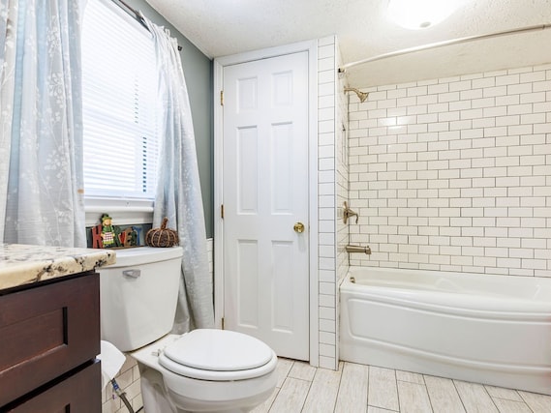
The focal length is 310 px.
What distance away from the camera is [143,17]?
5.16 ft

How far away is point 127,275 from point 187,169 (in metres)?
0.76

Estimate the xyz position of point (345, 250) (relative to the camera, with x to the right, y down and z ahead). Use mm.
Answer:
(550, 346, 2501)

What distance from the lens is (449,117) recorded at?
265cm

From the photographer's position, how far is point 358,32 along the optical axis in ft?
6.48

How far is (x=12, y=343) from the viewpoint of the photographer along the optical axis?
1.58 feet

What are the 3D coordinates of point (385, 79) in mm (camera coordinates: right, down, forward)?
(932, -1076, 2686)

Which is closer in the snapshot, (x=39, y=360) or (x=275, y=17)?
(x=39, y=360)

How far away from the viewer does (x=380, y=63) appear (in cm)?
240

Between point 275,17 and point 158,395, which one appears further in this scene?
point 275,17

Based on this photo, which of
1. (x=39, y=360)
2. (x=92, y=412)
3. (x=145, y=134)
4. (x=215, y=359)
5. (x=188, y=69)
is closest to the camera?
(x=39, y=360)

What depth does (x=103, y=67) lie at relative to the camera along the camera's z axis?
141cm

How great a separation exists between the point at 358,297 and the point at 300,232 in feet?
1.94

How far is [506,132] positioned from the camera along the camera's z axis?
99.3 inches

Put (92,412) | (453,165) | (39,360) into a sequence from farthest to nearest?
(453,165) → (92,412) → (39,360)

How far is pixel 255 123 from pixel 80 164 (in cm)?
127

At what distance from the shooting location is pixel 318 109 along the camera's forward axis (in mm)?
2044

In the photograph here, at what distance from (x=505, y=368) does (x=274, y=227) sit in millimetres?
1577

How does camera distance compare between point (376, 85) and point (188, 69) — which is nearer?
point (188, 69)

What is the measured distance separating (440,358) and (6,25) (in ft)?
8.44

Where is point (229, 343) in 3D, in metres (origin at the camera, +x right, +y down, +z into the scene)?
(-0.19, 0.58, 1.30)

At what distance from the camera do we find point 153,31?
163 cm

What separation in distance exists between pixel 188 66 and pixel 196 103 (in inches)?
9.2
